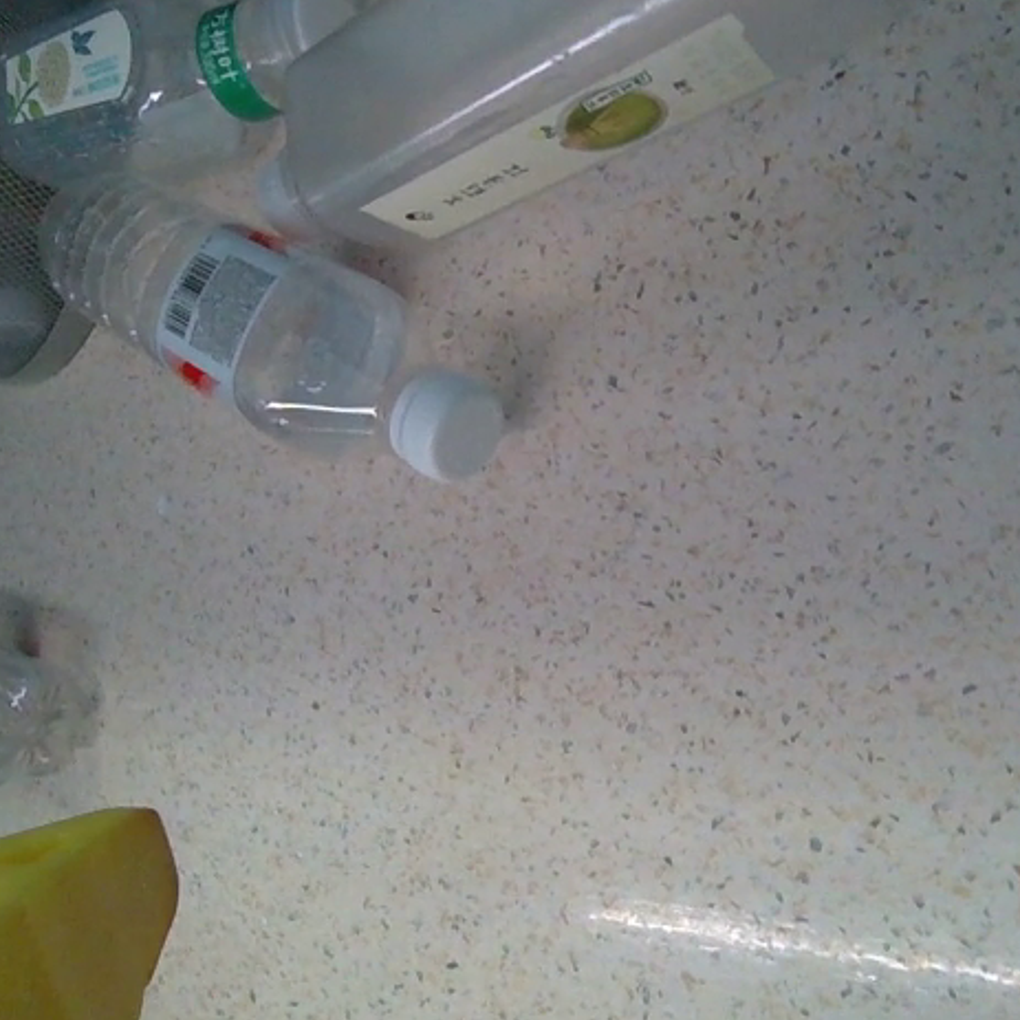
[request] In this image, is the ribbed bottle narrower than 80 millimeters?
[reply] yes
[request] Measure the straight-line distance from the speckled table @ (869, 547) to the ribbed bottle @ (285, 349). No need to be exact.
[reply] Close to 179 millimeters.
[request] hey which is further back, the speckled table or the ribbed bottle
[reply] It's the ribbed bottle.
